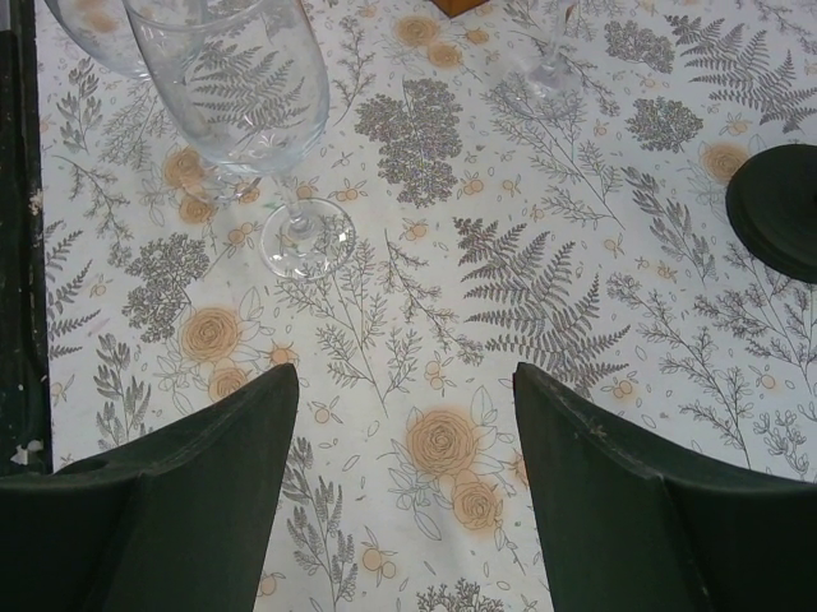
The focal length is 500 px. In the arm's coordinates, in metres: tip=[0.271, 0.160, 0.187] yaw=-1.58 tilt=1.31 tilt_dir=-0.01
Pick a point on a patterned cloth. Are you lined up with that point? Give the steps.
Patterned cloth: pixel (563, 241)
Spot straight below the gripper: (406, 462)
Gap right in the image ≈ 0.115 m
Gap up in the image ≈ 0.155 m
Image right, in the arm's axes = (cos(yaw), sin(yaw)) = (cos(-1.58), sin(-1.58)) = (-0.009, -1.000)
Image up, in the arm's axes = (-sin(yaw), cos(yaw)) = (1.000, -0.009)
Move = gap right · image right + gap up · image up = 0.115 · (-0.009, -1.000) + 0.155 · (1.000, -0.009) = (0.154, -0.116) m
Goal = tip + move = (0.271, 0.160) + (0.154, -0.116) = (0.425, 0.044) m
Distance to move = √(0.154² + (-0.116)²) = 0.193 m
Lined up (within 0.02 m)? 0.193 ≥ 0.02, so no
